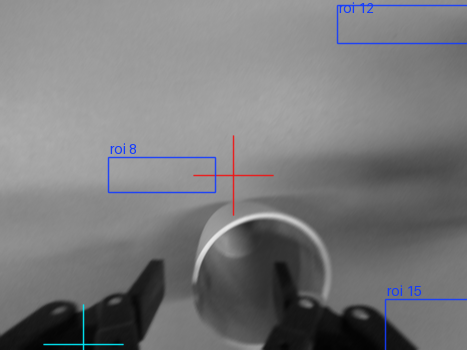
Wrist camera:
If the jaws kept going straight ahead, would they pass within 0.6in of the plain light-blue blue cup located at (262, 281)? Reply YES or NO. NO
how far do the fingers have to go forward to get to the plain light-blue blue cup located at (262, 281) Approximately 1.7in.
